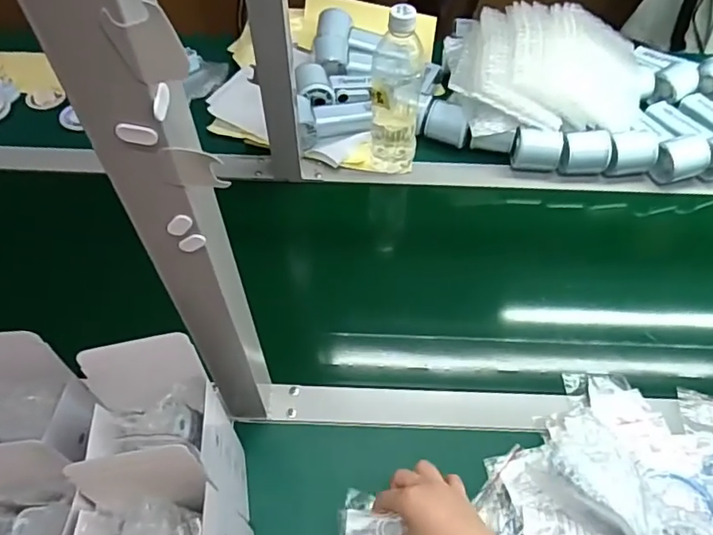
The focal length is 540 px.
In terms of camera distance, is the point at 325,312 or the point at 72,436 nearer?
the point at 72,436

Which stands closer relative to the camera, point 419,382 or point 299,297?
point 419,382

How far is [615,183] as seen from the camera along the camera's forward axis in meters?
0.768

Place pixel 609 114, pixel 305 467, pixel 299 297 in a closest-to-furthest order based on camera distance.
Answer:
pixel 305 467, pixel 609 114, pixel 299 297

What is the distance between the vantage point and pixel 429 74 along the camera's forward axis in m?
0.839

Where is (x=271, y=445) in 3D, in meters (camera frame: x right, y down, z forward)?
(-0.087, 0.183, 0.551)

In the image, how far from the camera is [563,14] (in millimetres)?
809

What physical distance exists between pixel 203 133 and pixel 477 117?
38.6cm

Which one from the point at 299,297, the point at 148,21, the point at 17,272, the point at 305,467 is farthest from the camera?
the point at 17,272

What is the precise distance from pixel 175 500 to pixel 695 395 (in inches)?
20.88

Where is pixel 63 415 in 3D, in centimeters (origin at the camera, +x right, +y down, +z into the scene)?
(-20.2, 10.2, 37.2)

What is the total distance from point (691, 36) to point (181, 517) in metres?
1.074

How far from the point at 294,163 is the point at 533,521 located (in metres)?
0.505

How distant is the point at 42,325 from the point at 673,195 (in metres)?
1.420

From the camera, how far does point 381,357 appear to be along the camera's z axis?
0.608 meters

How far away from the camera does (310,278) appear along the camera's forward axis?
39.38 inches

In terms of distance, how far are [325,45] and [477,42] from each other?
0.740 feet

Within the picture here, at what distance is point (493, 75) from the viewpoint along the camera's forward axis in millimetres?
715

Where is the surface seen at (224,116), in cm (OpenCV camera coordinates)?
(-19.3, -22.1, 80.3)

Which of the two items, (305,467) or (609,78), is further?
(609,78)

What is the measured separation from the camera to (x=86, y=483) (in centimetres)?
31.4

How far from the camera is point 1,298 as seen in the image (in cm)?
130.3

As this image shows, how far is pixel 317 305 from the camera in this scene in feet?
3.352
